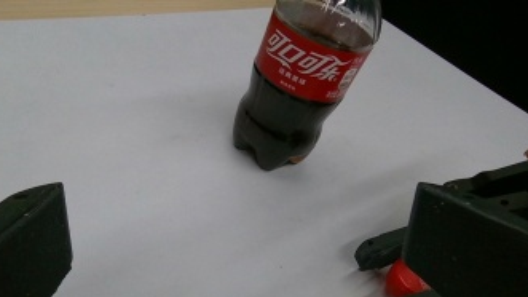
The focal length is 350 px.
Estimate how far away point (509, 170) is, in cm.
18.6
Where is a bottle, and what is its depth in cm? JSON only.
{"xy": [323, 32], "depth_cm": 18.1}
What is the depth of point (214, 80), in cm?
31.3
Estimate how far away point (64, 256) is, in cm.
8.8
